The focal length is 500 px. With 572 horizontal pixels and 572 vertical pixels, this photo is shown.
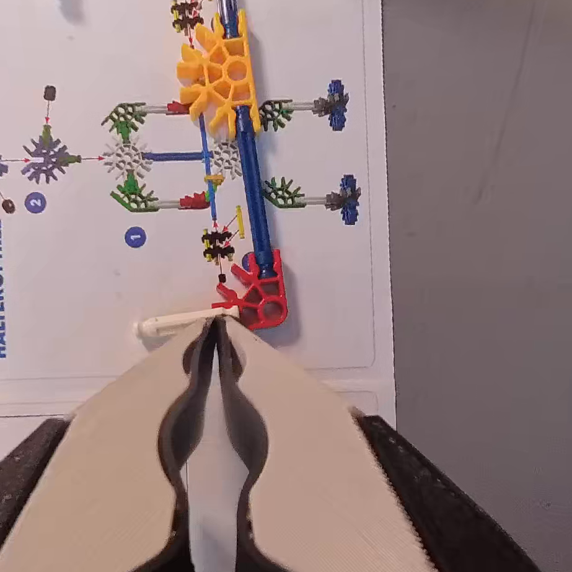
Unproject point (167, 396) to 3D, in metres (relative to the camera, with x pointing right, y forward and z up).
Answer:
(-0.025, 0.098, -0.023)

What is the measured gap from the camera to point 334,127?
0.179m

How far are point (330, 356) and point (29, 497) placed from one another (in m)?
0.109

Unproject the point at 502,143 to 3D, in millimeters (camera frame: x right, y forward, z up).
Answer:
(68, 187, 43)

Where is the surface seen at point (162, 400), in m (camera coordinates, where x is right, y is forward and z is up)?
(-0.026, 0.097, -0.024)

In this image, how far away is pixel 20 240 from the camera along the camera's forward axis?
156 mm

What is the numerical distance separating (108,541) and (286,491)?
0.029m

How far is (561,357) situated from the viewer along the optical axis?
17.6 cm

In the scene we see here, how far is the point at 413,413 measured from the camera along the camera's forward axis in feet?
0.541

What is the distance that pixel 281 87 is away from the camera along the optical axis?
179mm

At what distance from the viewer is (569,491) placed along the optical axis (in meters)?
0.168

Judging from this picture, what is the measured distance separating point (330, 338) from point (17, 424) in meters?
0.104

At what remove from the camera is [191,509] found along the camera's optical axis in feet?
0.482

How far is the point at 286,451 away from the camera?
3.40 inches

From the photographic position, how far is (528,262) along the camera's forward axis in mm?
181
